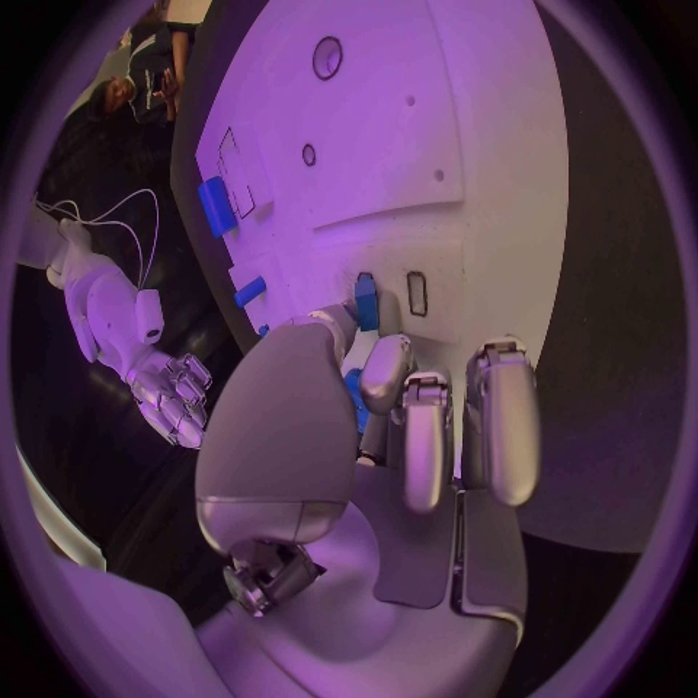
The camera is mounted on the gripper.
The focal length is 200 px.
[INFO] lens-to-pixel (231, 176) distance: 14.2 cm
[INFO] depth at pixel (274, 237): 18.5 cm
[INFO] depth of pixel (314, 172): 11.0 cm
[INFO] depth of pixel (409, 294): 12.1 cm
